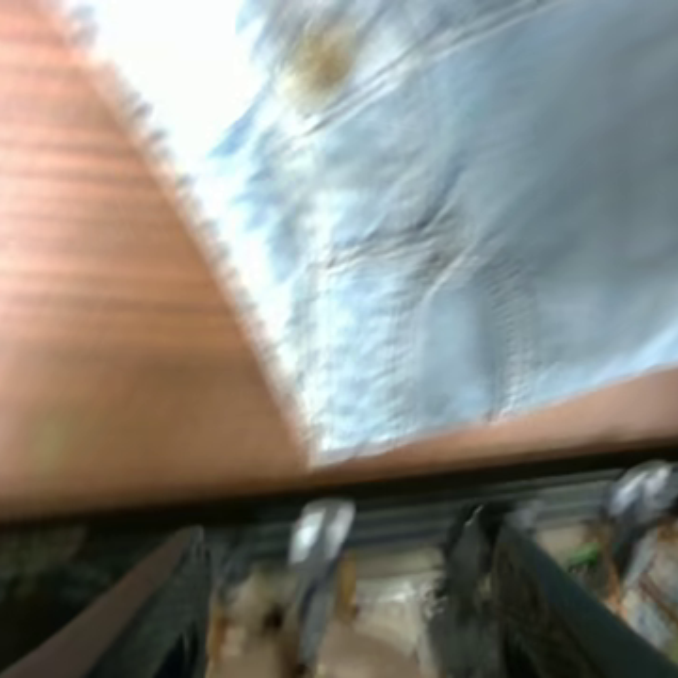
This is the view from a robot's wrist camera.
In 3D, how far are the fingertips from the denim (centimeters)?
17.3 centimeters

